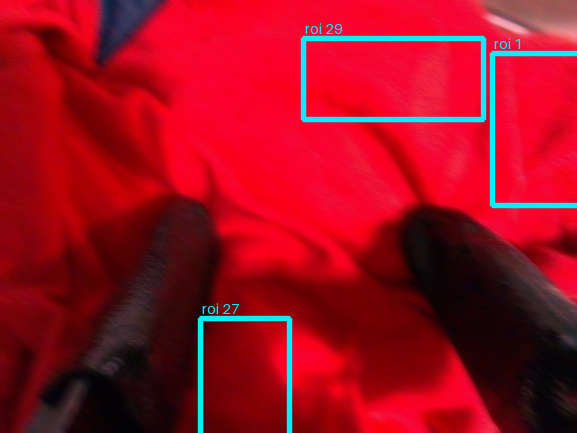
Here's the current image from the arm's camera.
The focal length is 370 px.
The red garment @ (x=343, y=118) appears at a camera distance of 9.9 cm.
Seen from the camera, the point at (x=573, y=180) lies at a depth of 10.5 cm.
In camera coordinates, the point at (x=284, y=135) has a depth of 9.6 cm.
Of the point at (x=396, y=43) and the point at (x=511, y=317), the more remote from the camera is the point at (x=396, y=43).
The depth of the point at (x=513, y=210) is 10.2 cm.
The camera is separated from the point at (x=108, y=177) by 9.5 cm.
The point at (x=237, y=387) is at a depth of 8.1 cm.
